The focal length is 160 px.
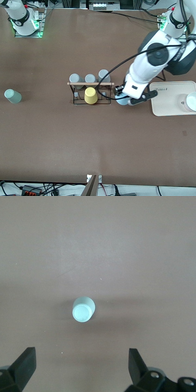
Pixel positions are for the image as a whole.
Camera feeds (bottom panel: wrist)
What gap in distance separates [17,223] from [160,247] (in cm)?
46.7

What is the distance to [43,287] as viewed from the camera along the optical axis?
52.9 centimetres

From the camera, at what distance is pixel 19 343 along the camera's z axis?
555 millimetres

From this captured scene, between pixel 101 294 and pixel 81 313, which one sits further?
pixel 101 294

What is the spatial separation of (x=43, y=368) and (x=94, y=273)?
393mm

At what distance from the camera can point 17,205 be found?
1.617 ft

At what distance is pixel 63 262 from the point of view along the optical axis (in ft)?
1.70

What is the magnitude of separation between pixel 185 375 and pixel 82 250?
576 millimetres

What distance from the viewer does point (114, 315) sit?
0.55m

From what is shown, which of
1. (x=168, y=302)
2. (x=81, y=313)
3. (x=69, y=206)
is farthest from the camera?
(x=168, y=302)

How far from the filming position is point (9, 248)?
1.674 feet

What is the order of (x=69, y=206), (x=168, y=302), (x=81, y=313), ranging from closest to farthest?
(x=81, y=313)
(x=69, y=206)
(x=168, y=302)

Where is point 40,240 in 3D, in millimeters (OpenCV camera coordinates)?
(-188, -175, 508)

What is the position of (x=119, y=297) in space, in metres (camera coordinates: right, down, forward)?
(0.072, 0.013, 0.537)

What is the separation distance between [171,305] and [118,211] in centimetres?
35.7

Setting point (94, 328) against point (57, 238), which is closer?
point (57, 238)

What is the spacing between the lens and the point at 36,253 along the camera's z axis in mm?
514

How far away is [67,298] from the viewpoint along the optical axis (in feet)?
1.76

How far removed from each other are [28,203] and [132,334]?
55.2 centimetres

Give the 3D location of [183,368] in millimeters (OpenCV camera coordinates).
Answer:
(311, 271, 575)

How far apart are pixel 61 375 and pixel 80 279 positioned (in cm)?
35.8

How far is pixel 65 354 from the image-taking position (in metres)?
0.56

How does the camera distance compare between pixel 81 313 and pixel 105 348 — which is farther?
pixel 105 348
